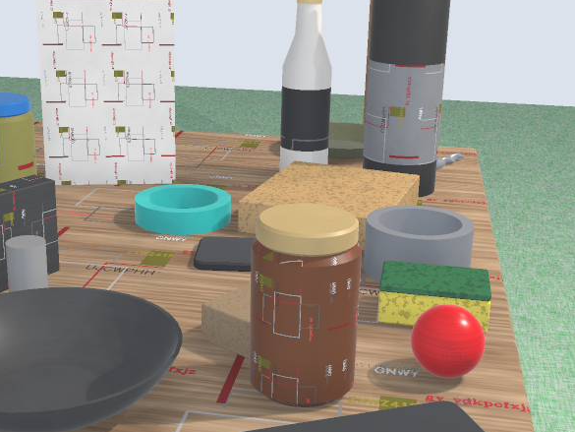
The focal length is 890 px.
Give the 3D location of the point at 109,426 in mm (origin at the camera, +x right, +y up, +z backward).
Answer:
(-112, -133, -560)

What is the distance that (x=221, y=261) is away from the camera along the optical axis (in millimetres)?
814

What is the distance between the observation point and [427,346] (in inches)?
24.20

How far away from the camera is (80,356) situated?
63.4 cm

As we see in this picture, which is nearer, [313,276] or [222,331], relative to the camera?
[313,276]

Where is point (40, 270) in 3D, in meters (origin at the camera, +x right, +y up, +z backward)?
(-0.198, -0.043, -0.708)

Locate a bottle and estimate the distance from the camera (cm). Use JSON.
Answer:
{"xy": [306, 87], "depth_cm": 105.7}

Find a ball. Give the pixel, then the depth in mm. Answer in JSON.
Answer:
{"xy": [447, 340], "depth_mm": 609}

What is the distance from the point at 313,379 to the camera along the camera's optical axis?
578 mm

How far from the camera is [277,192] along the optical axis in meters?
0.936

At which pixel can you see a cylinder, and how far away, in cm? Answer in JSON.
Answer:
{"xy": [27, 263], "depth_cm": 69.9}

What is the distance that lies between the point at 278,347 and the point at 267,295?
0.035m

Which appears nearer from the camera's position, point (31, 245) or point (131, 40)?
point (31, 245)

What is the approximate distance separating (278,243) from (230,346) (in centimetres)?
13.6

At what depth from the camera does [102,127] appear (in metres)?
1.040

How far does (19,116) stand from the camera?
0.949 metres

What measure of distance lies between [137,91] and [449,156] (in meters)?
0.433

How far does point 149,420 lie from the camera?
0.568 m

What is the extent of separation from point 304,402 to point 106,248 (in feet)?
1.134

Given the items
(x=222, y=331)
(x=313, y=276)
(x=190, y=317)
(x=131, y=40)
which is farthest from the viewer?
(x=131, y=40)
